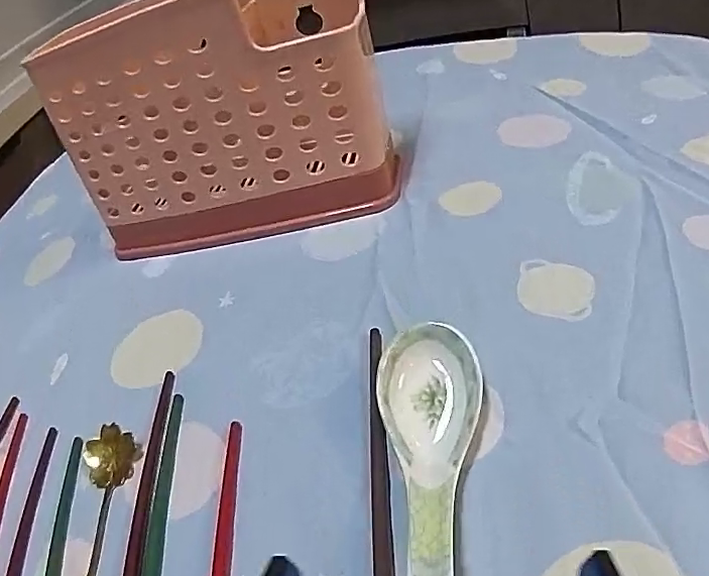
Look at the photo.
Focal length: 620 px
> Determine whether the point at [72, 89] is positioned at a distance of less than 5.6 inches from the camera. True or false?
False
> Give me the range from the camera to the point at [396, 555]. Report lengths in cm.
18.6 centimetres
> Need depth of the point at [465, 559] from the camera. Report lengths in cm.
17.9 centimetres
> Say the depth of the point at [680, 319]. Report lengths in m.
0.230 metres
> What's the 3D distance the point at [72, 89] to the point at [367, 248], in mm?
190 millimetres
